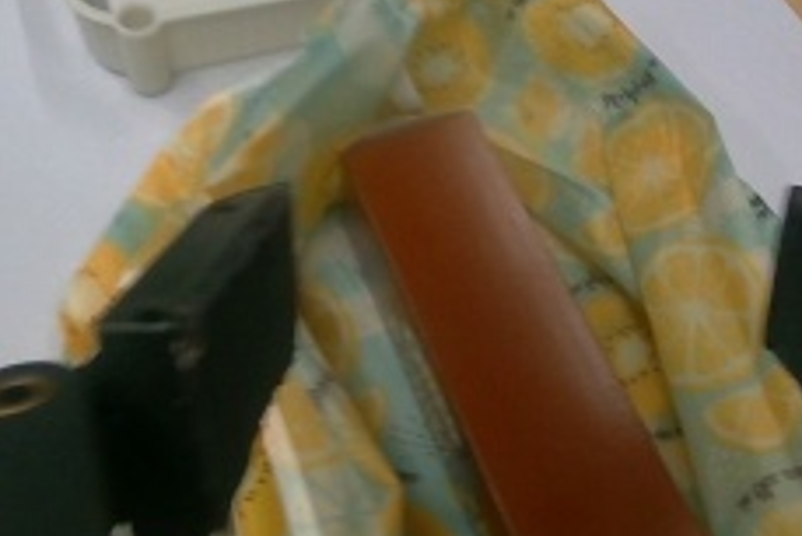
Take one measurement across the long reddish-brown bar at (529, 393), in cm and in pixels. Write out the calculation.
Physical size ≈ 4.6 cm
Opposite edges: (463, 426), (602, 359)
Size in pixels = √((602 − 463)² + (426 − 359)²) = 154 px
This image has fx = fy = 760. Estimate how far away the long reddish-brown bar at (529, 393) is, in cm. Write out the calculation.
Distance = focal length × physical size ÷ size in pixels = 760 × 4.6 ÷ 154 = 22.7 cm
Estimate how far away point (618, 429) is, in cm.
21.5
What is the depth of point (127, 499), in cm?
7.1
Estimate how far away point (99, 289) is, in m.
0.251
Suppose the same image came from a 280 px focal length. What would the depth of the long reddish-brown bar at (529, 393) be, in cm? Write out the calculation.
Distance = focal length × physical size ÷ size in pixels = 280 × 4.6 ÷ 154 = 8.4 cm
